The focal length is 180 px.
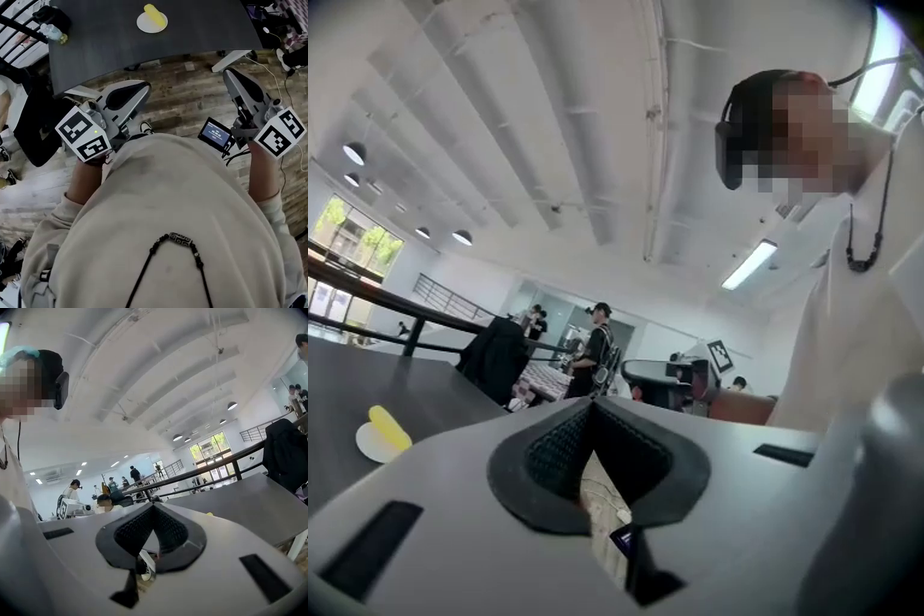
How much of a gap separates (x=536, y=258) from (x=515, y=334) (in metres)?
3.476

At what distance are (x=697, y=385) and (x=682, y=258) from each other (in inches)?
146.01

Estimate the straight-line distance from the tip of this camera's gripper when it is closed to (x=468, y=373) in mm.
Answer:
1222

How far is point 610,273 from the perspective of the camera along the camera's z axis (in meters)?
4.048

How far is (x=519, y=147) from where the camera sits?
6.695 ft

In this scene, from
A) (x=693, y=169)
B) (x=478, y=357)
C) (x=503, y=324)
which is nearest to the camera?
(x=478, y=357)

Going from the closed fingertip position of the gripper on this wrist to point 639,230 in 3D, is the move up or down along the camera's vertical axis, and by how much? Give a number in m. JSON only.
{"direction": "up", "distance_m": 1.532}

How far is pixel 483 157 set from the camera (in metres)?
2.102

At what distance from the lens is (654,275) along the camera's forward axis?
4.014m

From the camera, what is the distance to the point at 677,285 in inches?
156.13

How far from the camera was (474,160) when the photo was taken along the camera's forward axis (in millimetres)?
2154

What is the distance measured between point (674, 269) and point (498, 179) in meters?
4.113

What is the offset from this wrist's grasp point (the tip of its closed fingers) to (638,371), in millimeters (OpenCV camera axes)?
(37, 36, 138)

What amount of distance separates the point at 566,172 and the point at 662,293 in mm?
2990

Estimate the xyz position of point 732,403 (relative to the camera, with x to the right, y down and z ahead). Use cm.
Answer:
(19.3, 15.5, 25.6)

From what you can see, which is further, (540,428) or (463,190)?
(463,190)

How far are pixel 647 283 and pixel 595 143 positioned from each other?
2817 millimetres

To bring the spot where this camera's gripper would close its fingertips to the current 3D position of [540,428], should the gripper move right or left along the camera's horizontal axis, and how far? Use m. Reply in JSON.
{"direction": "left", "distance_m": 0.026}

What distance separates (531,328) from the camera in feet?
12.285

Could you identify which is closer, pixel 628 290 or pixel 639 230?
pixel 639 230

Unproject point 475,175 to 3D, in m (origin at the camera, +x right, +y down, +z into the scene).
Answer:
(-2.710, -2.690, 2.480)

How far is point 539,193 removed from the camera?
116.10 inches

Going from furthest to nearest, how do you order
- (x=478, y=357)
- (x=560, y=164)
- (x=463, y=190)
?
(x=463, y=190)
(x=560, y=164)
(x=478, y=357)

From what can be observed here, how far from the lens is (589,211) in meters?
3.086

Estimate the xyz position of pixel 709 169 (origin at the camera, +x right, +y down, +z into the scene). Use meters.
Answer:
(1.201, -1.710, 1.834)

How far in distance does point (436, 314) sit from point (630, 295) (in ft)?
11.497

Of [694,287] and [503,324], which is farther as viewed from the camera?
[694,287]
